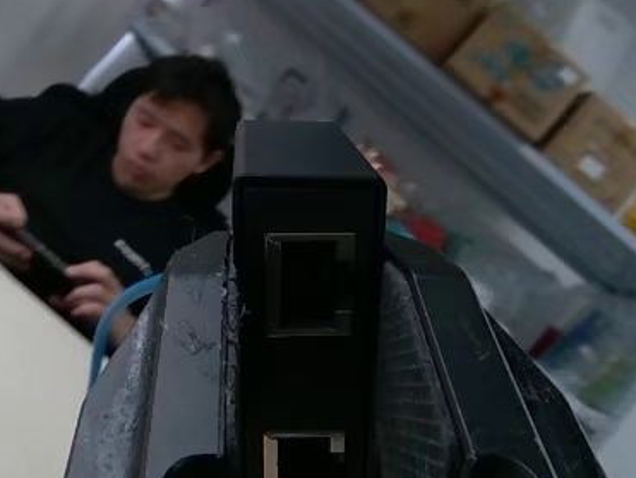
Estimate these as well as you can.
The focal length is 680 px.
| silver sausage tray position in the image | No silver sausage tray visible. |
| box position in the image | 307,336 |
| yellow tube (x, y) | Not visible. |
